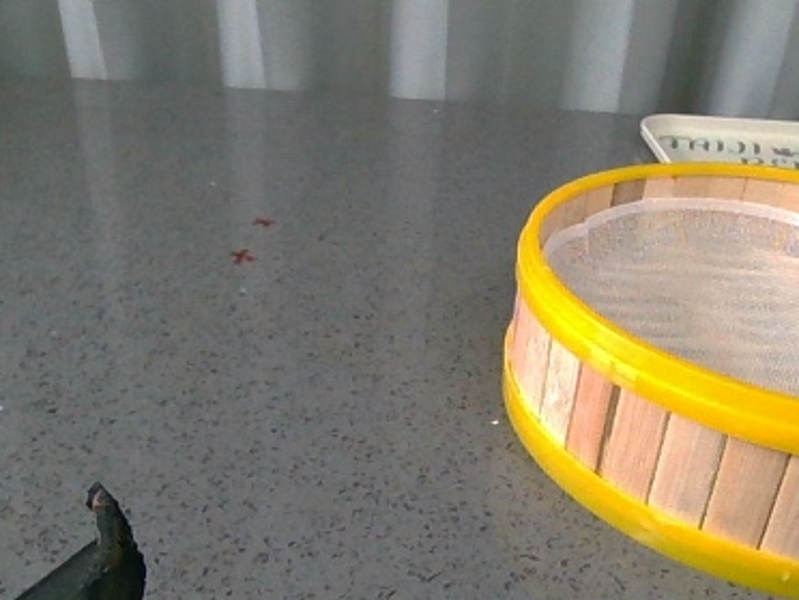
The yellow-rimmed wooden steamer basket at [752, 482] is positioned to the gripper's right.
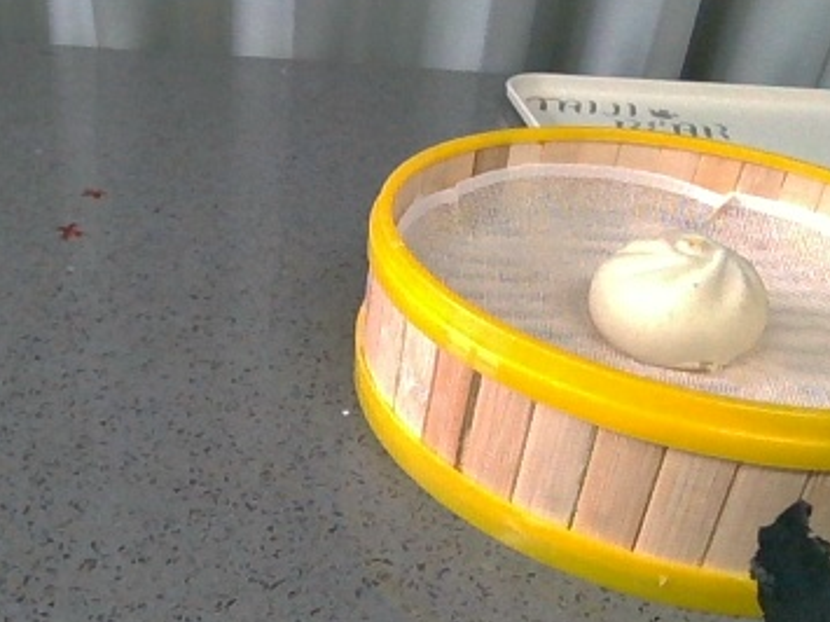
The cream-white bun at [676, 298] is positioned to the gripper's right.
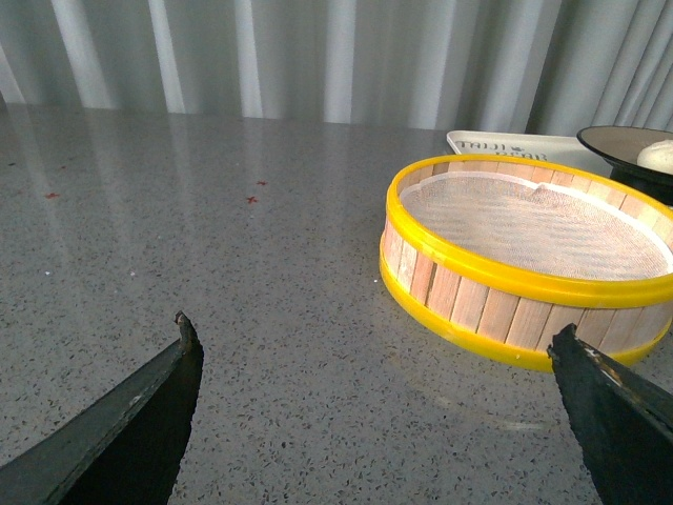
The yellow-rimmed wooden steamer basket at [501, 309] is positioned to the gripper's right.
